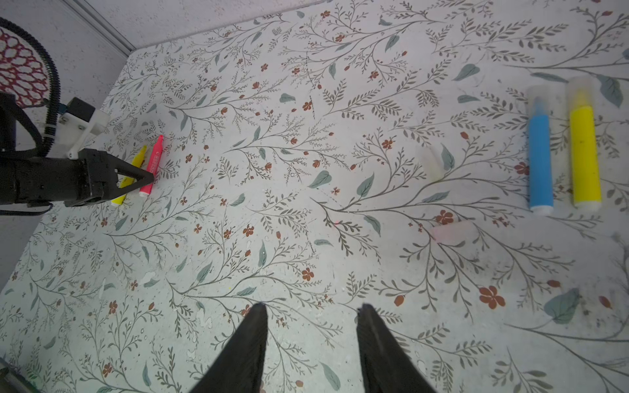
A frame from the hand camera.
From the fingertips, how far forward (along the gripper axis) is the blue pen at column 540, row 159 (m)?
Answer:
The fingertips would draw even with the blue pen at column 540, row 159 after a forward move of 0.138 m.
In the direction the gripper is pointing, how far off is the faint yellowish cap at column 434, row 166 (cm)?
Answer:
Looking down the gripper's axis, the fingertips are behind the faint yellowish cap at column 434, row 166 by 17.7 cm.
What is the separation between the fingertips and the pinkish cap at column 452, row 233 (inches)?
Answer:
From the fingertips, the distance to the pinkish cap at column 452, row 233 comes to 7.8 in.
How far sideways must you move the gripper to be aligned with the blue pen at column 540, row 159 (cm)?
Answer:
Lining my fingers up with the blue pen at column 540, row 159 takes a sideways move of 22.3 cm right.
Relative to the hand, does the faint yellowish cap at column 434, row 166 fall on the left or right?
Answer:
For alignment with the faint yellowish cap at column 434, row 166, the direction of travel is right.
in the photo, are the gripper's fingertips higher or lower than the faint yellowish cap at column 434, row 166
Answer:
The gripper's fingertips are lower in the photo.
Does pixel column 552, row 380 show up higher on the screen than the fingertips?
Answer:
No.
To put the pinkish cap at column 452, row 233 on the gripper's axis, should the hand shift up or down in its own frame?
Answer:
In gripper coordinates, the vertical direction toward the pinkish cap at column 452, row 233 is down.
